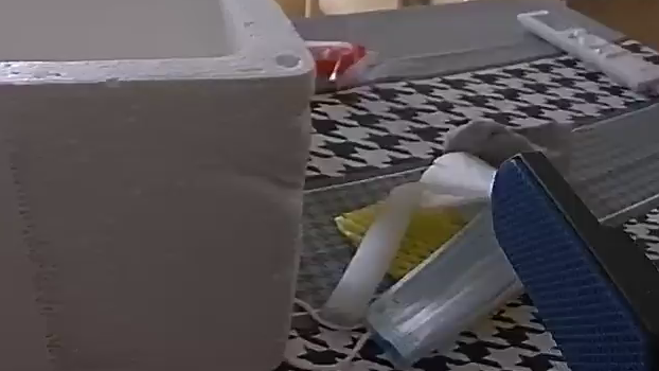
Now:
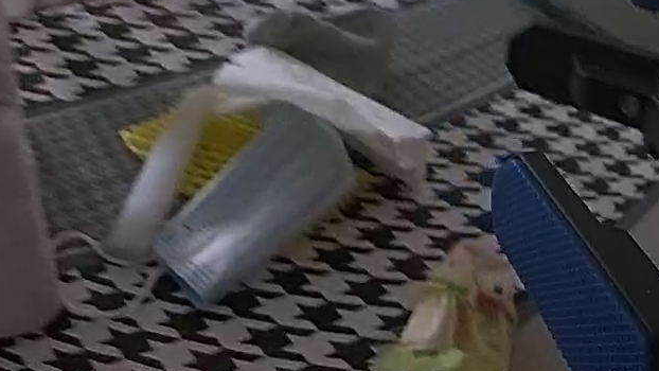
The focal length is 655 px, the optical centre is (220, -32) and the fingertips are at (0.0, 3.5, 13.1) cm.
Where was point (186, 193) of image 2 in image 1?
[395, 274]
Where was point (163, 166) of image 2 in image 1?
[375, 250]
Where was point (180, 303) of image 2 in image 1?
[382, 363]
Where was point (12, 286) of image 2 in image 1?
[254, 337]
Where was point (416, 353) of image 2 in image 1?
out of view
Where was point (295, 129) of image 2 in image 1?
[491, 228]
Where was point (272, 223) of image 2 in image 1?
[467, 303]
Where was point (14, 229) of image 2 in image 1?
[274, 289]
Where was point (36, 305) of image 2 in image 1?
[265, 357]
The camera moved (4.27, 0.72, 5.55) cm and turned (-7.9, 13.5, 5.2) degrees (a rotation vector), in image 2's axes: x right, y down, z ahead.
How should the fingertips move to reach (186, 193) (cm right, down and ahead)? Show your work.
Same point in image 1: (395, 274)
Lens distortion: too large to triangulate
Depth by eye ≈ 29.8 cm
Right of the camera ≈ -1.6 cm
Down from the camera ≈ 10.7 cm
From the fingertips = (right, down, depth) - fingertips = (-1.6, 10.7, 29.8) - (0.0, 3.5, 13.1) = (-1.6, 7.2, 16.7) cm
Between the fingers? no
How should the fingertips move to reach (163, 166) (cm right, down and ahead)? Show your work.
Same point in image 1: (375, 250)
Lens distortion: too large to triangulate
Depth by eye ≈ 30.1 cm
Right of the camera ≈ -2.7 cm
Down from the camera ≈ 9.4 cm
From the fingertips = (right, down, depth) - fingertips = (-2.7, 9.4, 30.1) - (0.0, 3.5, 13.1) = (-2.7, 5.9, 17.0) cm
Between the fingers? no
